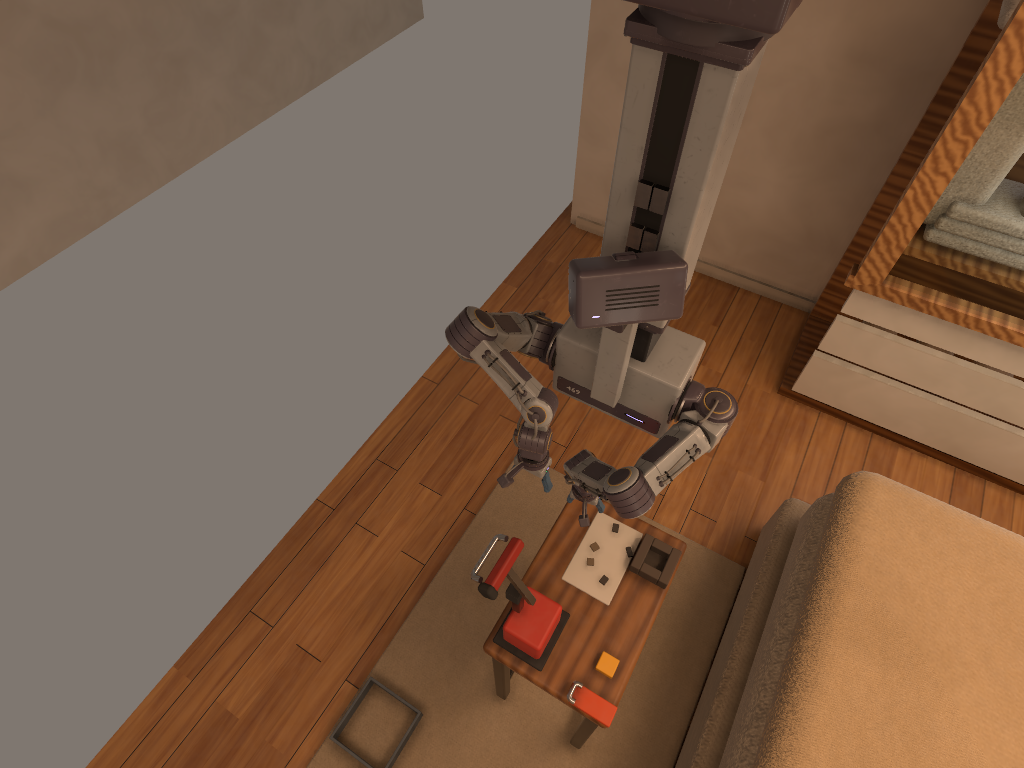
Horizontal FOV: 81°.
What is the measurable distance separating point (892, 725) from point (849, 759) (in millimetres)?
156

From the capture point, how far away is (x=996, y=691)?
1612 mm

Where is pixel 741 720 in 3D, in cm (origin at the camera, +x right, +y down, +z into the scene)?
(69.5, 101.9, 182.3)

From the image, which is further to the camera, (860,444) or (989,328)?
(860,444)

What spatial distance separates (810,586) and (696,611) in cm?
74.4

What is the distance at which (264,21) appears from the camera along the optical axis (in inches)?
176.05

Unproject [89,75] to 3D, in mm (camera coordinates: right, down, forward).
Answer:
(-2538, -1853, 3618)

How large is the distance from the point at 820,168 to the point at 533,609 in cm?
258.9

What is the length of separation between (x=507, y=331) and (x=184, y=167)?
13.750 feet

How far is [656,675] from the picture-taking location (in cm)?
236.5

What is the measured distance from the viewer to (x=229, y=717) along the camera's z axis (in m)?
2.302

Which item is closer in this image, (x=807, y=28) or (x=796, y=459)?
(x=807, y=28)

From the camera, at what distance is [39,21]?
3299mm

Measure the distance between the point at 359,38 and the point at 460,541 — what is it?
4.740 meters

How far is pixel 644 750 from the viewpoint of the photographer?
2214mm

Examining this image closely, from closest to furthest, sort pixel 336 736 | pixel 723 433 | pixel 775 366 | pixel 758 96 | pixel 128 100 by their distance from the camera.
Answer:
pixel 723 433 < pixel 336 736 < pixel 758 96 < pixel 775 366 < pixel 128 100

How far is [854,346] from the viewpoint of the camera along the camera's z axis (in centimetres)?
273.8

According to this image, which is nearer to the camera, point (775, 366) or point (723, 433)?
point (723, 433)

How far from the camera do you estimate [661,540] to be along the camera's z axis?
1908mm

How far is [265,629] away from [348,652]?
0.369m

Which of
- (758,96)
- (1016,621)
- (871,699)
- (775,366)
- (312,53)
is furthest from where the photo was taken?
(312,53)

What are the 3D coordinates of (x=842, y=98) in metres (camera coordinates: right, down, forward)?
(1.488, -1.285, 2.711)

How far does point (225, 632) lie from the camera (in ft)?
8.160
